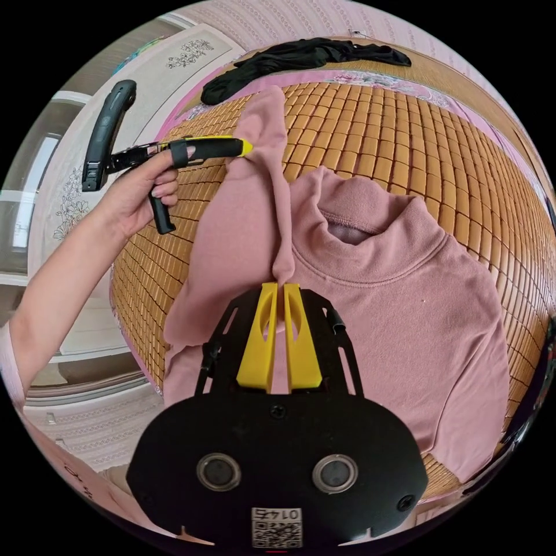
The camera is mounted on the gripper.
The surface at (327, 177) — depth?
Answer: Approx. 15.1 centimetres
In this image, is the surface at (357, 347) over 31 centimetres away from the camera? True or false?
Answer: False
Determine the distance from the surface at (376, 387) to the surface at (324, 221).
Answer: Approx. 18.7 centimetres
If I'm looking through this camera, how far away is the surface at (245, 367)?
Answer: Approx. 6.3 centimetres
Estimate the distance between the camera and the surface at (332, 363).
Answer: Approx. 6.4 centimetres
